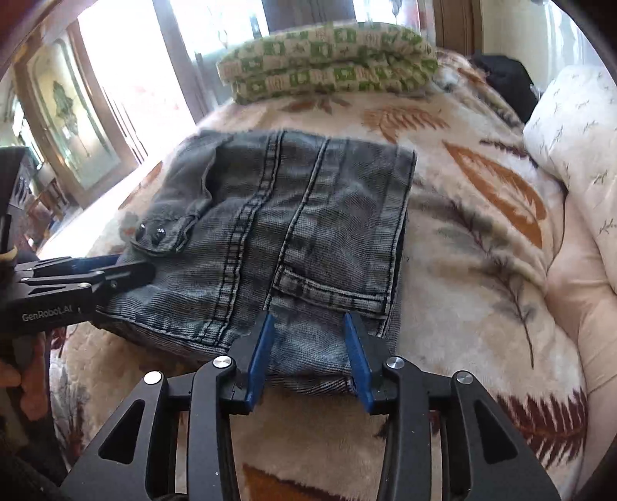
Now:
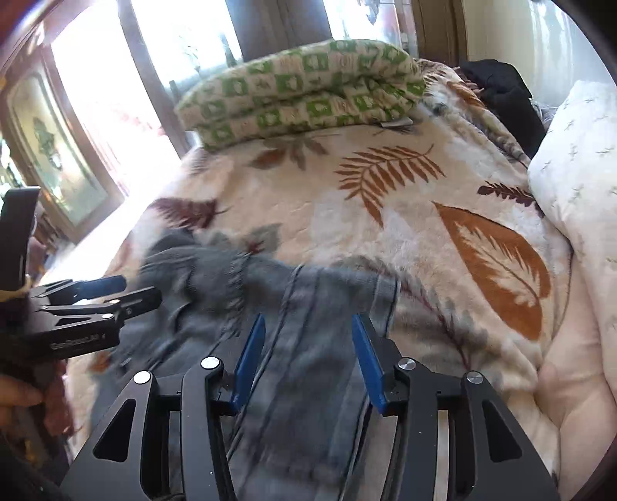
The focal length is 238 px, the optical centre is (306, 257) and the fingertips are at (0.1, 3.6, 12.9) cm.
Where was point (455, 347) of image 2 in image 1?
[466, 226]
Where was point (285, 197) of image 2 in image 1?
[316, 129]
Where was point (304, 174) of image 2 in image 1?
[331, 116]
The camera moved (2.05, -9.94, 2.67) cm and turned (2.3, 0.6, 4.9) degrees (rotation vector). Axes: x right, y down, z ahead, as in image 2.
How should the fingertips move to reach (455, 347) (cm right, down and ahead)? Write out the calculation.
Match in image 1: (466, 226)
Lens distortion: too large to triangulate
Estimated depth ≈ 14.4 cm
Right of the camera ≈ 11.3 cm
Down from the camera ≈ 6.8 cm
Offset = (right, down, depth) − fingertips = (11.3, 6.8, 14.4) − (0.1, 3.6, 12.9) = (11.2, 3.2, 1.5) cm
Between the fingers? no
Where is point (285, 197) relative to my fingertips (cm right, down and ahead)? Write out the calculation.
Match in image 1: (316, 129)
Lens distortion: too large to triangulate
Estimated depth ≈ 28.7 cm
Right of the camera ≈ -2.6 cm
Down from the camera ≈ -7.4 cm
Offset = (right, down, depth) − fingertips = (-2.6, -7.4, 28.7) − (0.1, 3.6, 12.9) = (-2.7, -11.0, 15.8) cm
Between the fingers? no
